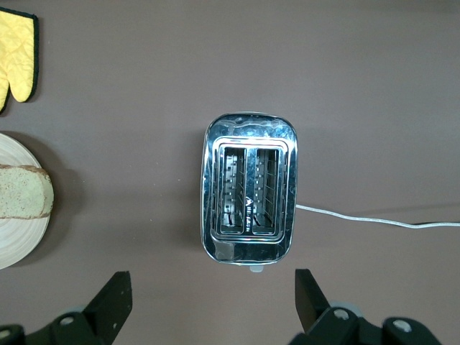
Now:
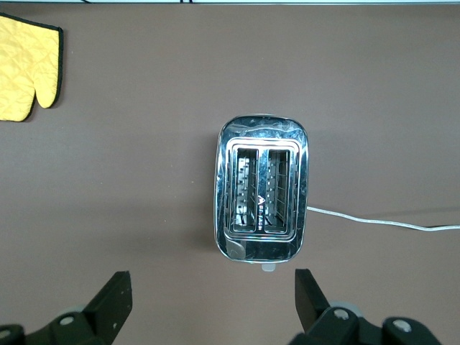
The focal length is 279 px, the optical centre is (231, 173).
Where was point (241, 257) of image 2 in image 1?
[228, 259]
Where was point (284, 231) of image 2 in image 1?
[273, 232]
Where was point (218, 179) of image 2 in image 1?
[205, 179]
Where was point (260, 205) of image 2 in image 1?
[248, 206]
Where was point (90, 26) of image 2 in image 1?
[68, 14]
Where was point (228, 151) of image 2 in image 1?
[214, 150]
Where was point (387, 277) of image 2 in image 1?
[374, 273]
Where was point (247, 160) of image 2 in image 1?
[235, 158]
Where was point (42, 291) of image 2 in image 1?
[22, 294]
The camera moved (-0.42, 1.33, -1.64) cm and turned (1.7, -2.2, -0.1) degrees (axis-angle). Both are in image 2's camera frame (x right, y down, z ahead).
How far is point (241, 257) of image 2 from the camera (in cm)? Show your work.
Same point in image 1: (228, 259)
Lens distortion: small
Without the rotation = (228, 259) rotated by (-1.7, 2.2, 0.1) degrees = (239, 268)
Shift in y = 268 - 257 = 11 px
Pixels from centre = 268 - 173 = 95 px
Depth = (focal length * move down - pixels from centre * move ahead) / shift = (279 * 1.33 - 95 * (-1.64)) / 11 = (371.07 - (-155.8)) / 11 = 526.87 / 11 = 47.9 cm
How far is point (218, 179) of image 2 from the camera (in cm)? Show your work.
Same point in image 1: (205, 179)
Lens distortion: small
Without the rotation = (205, 179) rotated by (-1.7, 2.2, 0.1) degrees = (216, 187)
Shift in y = 187 - 179 = 8 px, too small to triangulate
Depth by eye ≈ 46.3 cm
